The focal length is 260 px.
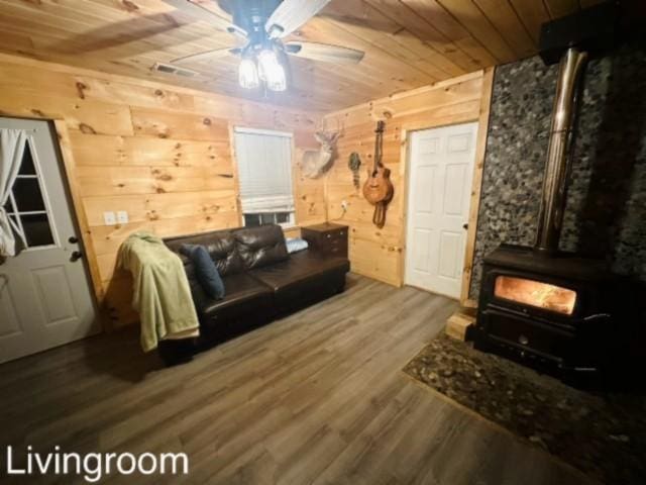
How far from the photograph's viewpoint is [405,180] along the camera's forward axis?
11.0 feet

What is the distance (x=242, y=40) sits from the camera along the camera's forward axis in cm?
189

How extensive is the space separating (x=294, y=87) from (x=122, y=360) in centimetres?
308

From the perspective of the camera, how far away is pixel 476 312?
238cm

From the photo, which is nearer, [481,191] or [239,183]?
[481,191]

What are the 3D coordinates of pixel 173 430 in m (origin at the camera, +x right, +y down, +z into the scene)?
(-0.92, 1.15, 1.61)

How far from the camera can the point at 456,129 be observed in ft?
9.53

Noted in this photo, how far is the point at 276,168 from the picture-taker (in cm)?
374

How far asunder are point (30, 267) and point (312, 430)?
273 centimetres

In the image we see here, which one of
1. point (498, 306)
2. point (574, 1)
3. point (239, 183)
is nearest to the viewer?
point (574, 1)

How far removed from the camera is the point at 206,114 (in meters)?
3.01

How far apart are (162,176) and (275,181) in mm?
1419

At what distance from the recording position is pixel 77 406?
1800 millimetres

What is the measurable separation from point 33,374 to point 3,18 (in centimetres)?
249

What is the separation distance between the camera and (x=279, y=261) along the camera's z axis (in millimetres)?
3336

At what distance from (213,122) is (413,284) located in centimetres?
326

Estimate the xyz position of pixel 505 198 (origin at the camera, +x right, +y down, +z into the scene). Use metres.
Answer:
(1.76, -0.42, 2.54)

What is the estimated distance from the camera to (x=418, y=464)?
140cm

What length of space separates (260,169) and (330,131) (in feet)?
4.18

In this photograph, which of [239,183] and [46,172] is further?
[239,183]

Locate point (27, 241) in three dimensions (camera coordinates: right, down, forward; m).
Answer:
(-2.54, 0.00, 2.26)

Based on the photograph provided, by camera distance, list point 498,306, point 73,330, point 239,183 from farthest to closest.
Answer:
point 239,183, point 73,330, point 498,306
